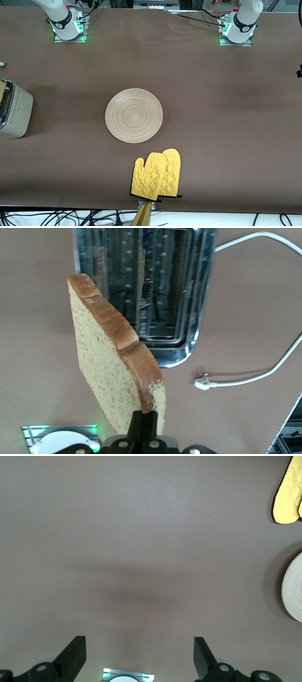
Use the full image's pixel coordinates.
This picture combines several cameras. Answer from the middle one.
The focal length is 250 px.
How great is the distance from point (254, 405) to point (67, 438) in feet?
1.732

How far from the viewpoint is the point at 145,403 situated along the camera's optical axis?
5.97 inches

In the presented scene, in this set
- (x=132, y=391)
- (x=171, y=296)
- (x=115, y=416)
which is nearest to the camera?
(x=132, y=391)

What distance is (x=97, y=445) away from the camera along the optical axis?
733 millimetres

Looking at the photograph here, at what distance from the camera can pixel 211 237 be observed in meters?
0.257

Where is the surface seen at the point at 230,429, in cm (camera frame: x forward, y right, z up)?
(74.6, 24.6, -27.4)

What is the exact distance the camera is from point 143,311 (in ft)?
1.003

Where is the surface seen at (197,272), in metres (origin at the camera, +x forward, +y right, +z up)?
(0.278, 0.053, 0.080)

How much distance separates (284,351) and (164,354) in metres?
0.395

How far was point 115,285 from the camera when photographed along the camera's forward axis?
284 mm

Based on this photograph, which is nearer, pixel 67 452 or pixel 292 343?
pixel 67 452

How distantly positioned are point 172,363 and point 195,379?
290 mm

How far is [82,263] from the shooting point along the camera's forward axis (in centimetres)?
26.6

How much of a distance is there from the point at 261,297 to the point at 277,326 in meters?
0.092

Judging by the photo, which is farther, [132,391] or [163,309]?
[163,309]

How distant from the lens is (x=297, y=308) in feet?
1.697

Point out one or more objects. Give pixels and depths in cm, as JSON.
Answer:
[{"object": "bread", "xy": [110, 361], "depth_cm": 17.9}, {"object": "toaster", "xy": [148, 266], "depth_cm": 27.4}]

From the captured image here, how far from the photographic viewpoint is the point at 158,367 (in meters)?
0.161
